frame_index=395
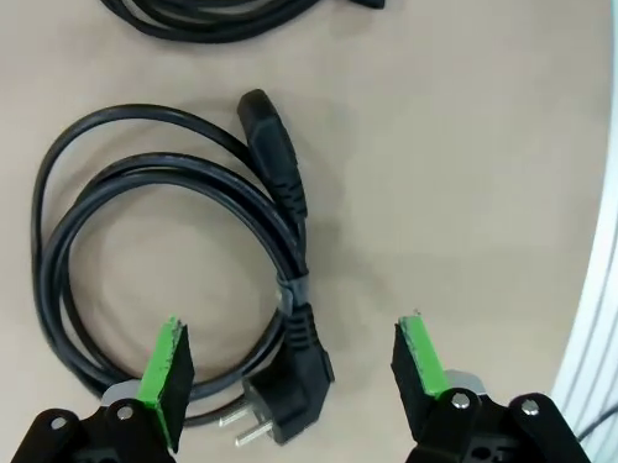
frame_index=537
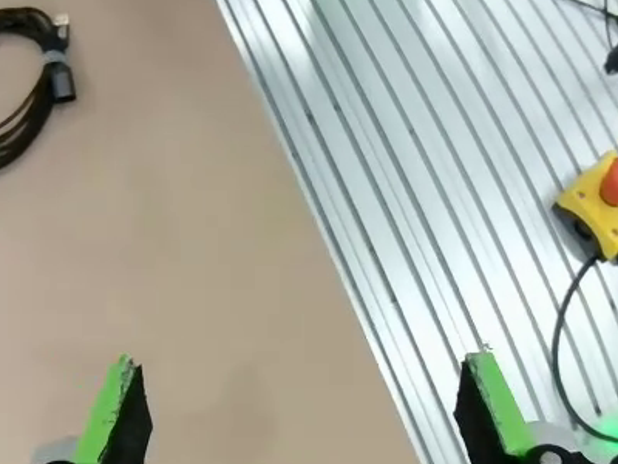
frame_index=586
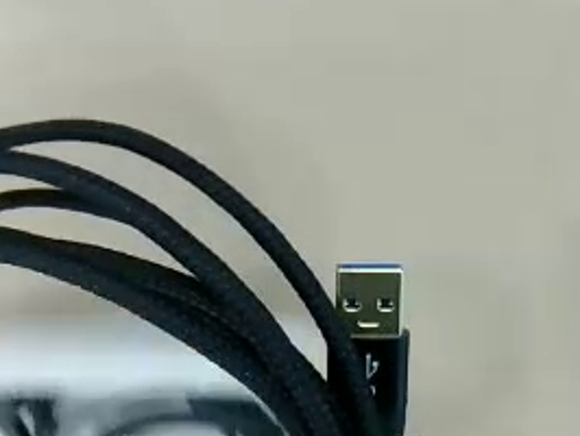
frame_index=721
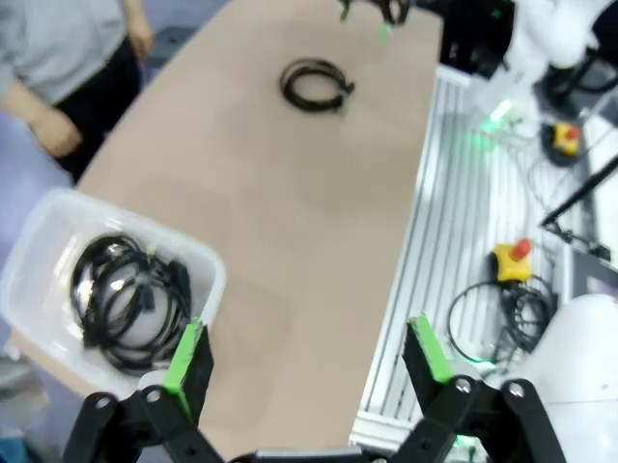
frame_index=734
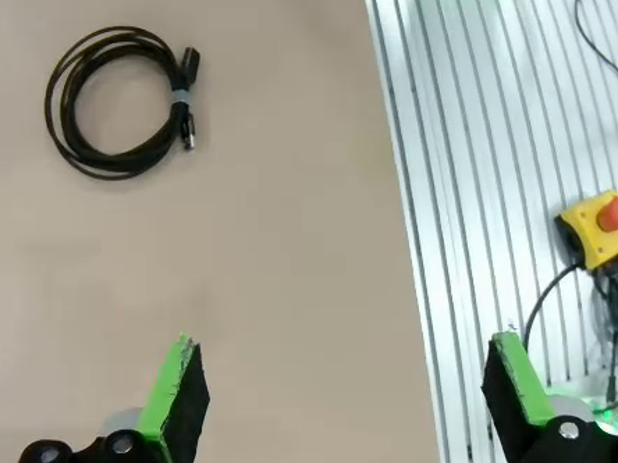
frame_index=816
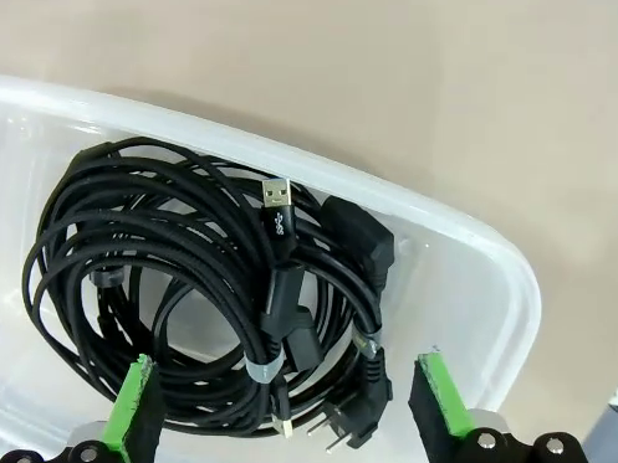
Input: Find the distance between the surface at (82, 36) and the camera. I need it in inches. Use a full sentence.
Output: The distance between the camera and the surface at (82, 36) comes out to 9.6 inches.
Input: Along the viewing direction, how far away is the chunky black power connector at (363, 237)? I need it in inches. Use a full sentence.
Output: Relative to the camera, the chunky black power connector at (363, 237) sits at a depth of 8.4 inches.
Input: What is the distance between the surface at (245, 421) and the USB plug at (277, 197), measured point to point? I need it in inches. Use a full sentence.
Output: In the real scene, the surface at (245, 421) and the USB plug at (277, 197) are separated by 4.9 inches, point to point.
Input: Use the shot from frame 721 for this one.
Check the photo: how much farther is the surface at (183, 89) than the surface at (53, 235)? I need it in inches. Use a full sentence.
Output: The range offset of the surface at (183, 89) beyond the surface at (53, 235) is 8.3 inches.
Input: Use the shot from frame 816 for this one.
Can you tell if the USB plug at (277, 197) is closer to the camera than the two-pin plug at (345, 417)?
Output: yes
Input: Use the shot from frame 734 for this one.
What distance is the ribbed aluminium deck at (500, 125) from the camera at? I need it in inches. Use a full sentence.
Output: The ribbed aluminium deck at (500, 125) is at a depth of 24.2 inches.
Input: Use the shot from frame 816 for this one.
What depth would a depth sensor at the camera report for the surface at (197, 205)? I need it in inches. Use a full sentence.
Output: From the lens, the surface at (197, 205) is about 7.8 inches away.
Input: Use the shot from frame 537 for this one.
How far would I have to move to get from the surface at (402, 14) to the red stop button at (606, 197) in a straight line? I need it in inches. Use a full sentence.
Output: As the crow flies, the surface at (402, 14) to the red stop button at (606, 197) is 11.7 inches.
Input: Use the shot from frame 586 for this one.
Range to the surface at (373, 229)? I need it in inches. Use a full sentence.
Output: The surface at (373, 229) is at a depth of 16.8 inches.
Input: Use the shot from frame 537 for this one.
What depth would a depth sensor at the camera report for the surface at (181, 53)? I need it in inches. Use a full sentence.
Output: Along the camera's viewing axis, the surface at (181, 53) is 16.9 inches out.
